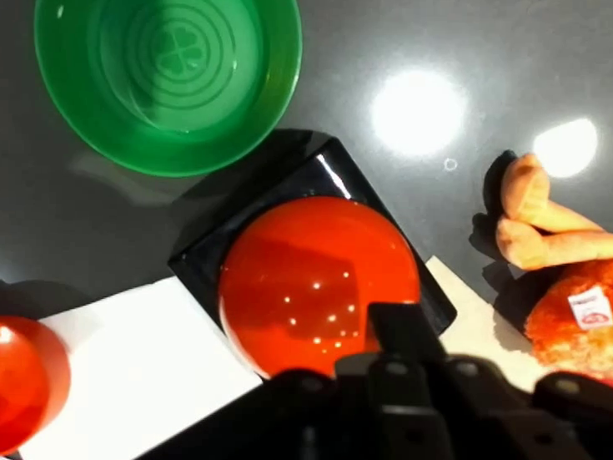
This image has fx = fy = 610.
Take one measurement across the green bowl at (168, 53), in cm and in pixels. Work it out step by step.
True size ≈ 11.6 cm
Opposite edges: (43, 78), (297, 78)
Apparent size = 297 − 43 = 254 px
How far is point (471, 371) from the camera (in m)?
0.127
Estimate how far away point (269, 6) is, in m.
0.297
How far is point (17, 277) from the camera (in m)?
0.353
